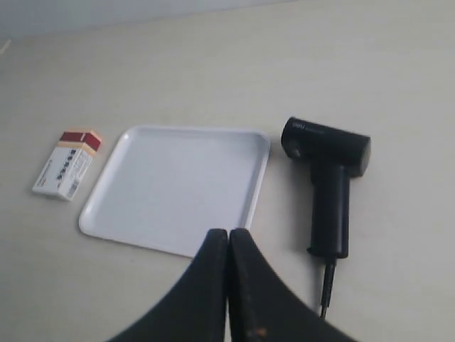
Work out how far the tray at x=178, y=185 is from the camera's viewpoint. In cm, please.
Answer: It's roughly 50.1 centimeters from the lens.
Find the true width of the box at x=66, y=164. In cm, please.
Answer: 6.3 centimeters, roughly.
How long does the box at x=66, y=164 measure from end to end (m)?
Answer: I'd guess 0.115 meters.
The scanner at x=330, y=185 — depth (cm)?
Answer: Depth: 38.2 centimeters.
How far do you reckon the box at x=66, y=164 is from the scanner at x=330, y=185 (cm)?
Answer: Around 40.2 centimeters, point to point.
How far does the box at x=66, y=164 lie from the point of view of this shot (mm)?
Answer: 551 millimeters or so.
